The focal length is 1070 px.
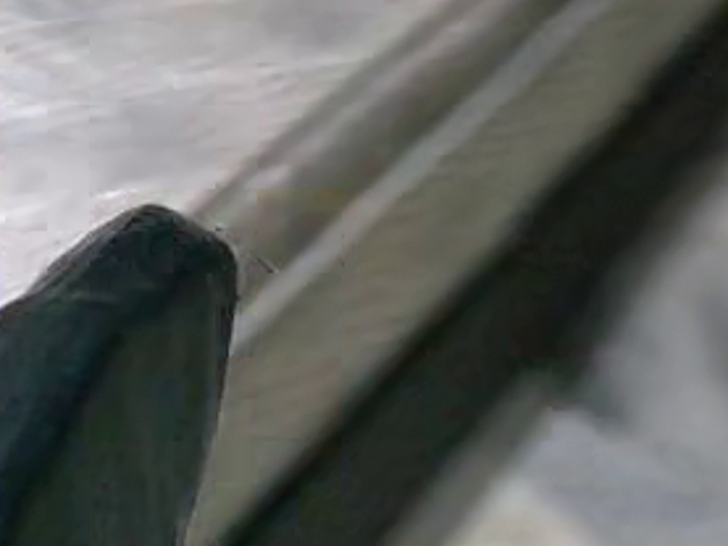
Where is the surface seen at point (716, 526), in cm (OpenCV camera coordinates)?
(29.0, 20.9, 86.2)

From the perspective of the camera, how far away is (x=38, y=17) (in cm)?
77.5

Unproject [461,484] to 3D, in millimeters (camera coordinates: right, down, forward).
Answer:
(85, 181, 924)

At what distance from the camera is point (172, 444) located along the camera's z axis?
0.089 m

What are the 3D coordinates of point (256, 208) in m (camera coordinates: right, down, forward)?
(-0.061, -0.038, 0.638)

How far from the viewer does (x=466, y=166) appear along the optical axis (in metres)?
0.756

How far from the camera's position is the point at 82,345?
0.075 metres

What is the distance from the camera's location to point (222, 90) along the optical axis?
2.286ft

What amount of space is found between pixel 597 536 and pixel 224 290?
0.826 meters

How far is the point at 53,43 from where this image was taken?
74.8cm

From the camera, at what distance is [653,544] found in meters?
0.862

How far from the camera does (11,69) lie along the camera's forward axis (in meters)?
0.734

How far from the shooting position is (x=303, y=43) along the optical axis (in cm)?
72.0
